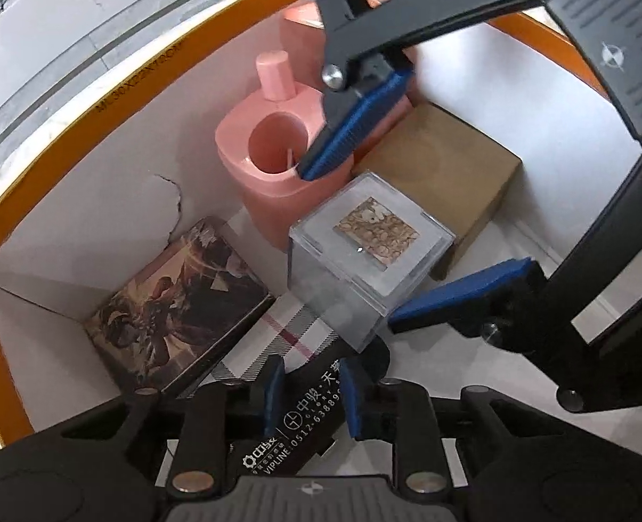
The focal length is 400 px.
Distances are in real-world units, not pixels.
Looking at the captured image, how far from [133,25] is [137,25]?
0.014 m

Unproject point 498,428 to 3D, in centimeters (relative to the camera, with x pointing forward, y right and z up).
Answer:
(7.4, 3.9, -3.6)

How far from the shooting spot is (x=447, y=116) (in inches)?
7.64

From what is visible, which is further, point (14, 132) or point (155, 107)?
point (14, 132)

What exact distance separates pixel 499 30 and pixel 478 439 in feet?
0.489

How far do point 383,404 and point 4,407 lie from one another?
134mm

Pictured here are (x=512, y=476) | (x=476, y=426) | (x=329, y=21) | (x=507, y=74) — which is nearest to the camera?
(x=512, y=476)

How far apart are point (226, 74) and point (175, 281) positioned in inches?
4.34

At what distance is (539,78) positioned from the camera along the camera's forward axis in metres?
0.134

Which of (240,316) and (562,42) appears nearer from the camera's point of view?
(562,42)

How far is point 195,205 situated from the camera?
218 millimetres

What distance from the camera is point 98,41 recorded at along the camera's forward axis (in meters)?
1.029

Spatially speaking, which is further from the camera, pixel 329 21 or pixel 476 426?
pixel 329 21

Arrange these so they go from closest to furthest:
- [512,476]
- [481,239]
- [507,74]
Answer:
1. [512,476]
2. [507,74]
3. [481,239]

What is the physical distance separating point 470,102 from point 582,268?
12.3cm

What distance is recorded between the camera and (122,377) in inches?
7.40

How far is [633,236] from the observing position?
7.1 centimetres

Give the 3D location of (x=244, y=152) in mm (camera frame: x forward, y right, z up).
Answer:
(176, -35, 50)

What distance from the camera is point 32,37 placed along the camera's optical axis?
3.011 ft

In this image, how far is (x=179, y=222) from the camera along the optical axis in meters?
0.217

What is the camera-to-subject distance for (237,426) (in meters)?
0.092

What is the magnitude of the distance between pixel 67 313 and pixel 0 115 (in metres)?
1.375

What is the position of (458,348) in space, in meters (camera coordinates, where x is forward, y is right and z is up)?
(0.197, 0.073, -0.046)
